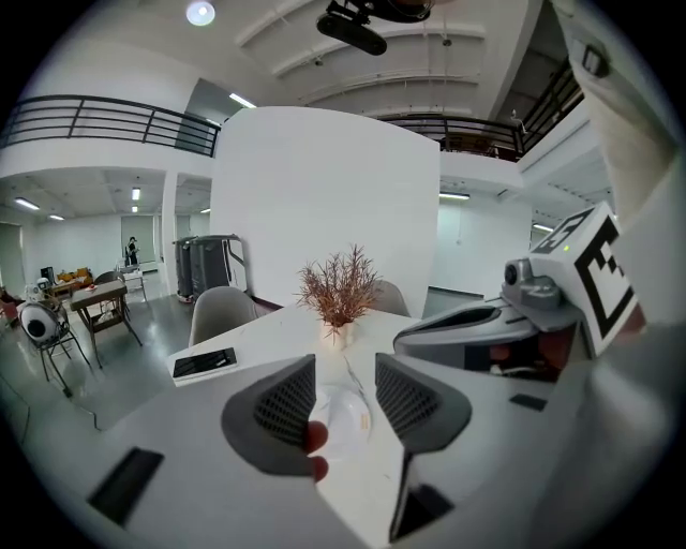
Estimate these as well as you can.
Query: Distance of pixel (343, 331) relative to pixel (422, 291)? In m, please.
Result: about 1.22 m
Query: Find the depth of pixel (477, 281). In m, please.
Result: about 3.21 m
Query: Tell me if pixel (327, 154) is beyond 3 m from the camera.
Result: no
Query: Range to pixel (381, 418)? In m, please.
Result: about 0.24 m
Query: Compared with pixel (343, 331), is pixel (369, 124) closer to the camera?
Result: no
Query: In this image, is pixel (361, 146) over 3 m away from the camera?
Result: no
